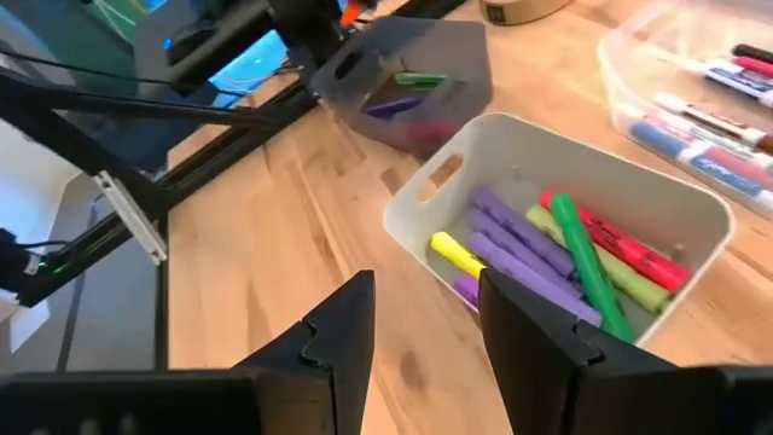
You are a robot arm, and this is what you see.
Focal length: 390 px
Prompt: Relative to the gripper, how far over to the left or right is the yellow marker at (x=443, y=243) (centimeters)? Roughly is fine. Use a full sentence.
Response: The arm's lateral step to align the jaws with the yellow marker at (x=443, y=243) is 3 cm to the right.

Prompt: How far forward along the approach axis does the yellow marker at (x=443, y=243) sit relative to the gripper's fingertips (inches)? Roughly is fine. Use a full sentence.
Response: Ignoring sideways offset, the yellow marker at (x=443, y=243) is ahead of the fingertips along the gripper's pointing direction by 9 in.

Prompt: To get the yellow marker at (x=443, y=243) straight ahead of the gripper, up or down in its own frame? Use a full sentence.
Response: In the tool frame, pointing straight at the yellow marker at (x=443, y=243) requires the gripper to move down.

